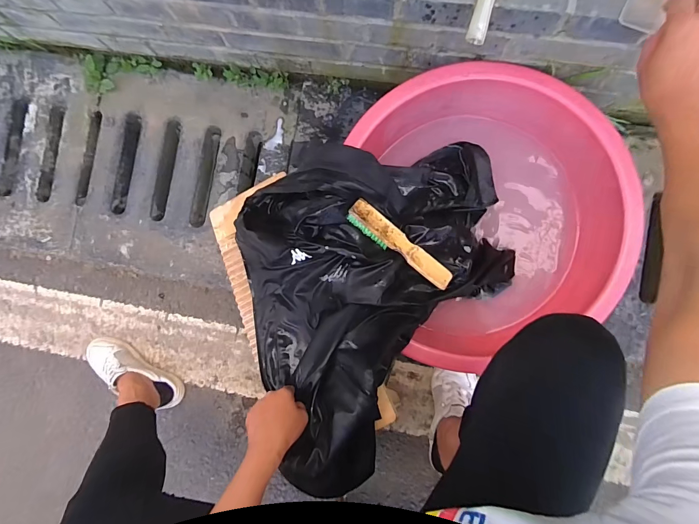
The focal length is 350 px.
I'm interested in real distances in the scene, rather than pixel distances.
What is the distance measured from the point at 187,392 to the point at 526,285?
775 millimetres

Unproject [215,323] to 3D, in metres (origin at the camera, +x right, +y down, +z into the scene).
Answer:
(-0.304, 0.140, 0.802)

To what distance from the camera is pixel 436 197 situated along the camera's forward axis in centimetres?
64.3

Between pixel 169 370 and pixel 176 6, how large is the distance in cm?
73.1

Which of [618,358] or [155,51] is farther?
[155,51]

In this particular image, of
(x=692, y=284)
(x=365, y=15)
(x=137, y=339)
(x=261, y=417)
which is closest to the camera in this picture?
(x=692, y=284)

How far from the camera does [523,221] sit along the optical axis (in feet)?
2.359

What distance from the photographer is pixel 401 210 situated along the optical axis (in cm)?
62.3

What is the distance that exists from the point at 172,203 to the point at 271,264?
1.105 ft

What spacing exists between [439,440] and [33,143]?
1162mm

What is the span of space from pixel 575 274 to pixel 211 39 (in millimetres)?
858

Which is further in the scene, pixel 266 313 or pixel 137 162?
pixel 137 162

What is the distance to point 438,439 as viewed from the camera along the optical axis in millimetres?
655

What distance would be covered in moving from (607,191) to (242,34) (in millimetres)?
738

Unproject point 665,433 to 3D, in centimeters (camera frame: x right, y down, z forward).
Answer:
(20.4, 11.1, 22.8)

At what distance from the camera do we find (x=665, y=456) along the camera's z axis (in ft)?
0.723

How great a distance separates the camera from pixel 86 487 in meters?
0.475

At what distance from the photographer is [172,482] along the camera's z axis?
2.593 feet

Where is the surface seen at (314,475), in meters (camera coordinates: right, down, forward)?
(-0.050, 0.301, 0.498)

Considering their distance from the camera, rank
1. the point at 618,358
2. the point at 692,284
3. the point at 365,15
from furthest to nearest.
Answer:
1. the point at 365,15
2. the point at 618,358
3. the point at 692,284

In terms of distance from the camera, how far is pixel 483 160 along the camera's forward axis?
67.6 cm

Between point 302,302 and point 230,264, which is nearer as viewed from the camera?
point 302,302

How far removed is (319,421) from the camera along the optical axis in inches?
21.19
